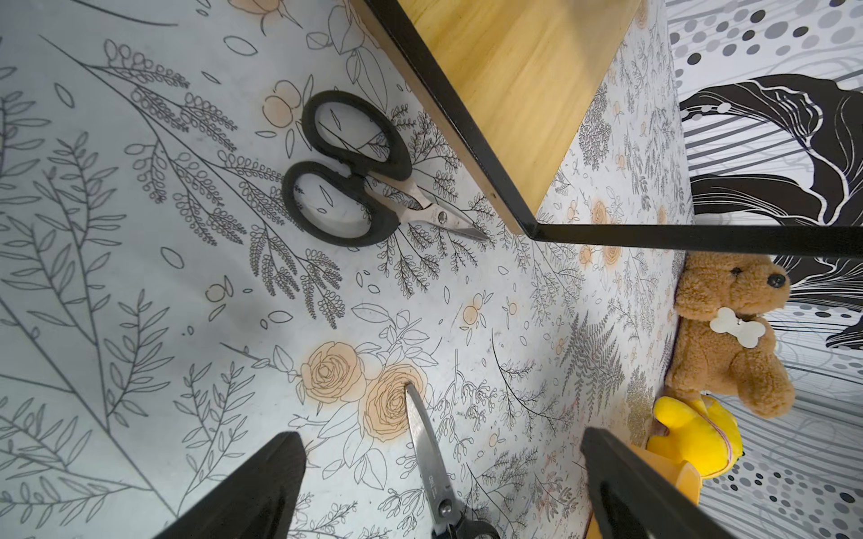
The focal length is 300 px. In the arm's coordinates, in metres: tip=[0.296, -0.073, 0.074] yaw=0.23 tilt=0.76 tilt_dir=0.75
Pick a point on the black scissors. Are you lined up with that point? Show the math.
Black scissors: pixel (388, 214)
Going straight down, the gripper lands at: (350, 372)
Offset right in the picture: about 0.018 m
Offset up in the picture: about 0.069 m
Picture right, in the arm's axes = (cos(yaw), sin(yaw)) = (cos(0.23), sin(0.23)) = (0.974, 0.228)
Picture up, in the arm's axes = (-sin(yaw), cos(yaw)) = (-0.228, 0.974)
Move = offset right * picture right + offset up * picture up = 0.018 * (0.974, 0.228) + 0.069 * (-0.228, 0.974) = (0.002, 0.071) m
New position = tip + move = (0.296, -0.073) + (0.002, 0.071) = (0.298, -0.002) m
Distance to move = sqrt(0.002^2 + 0.071^2) = 0.071 m
Lined up (within 0.02 m)? 0.071 >= 0.02, so no
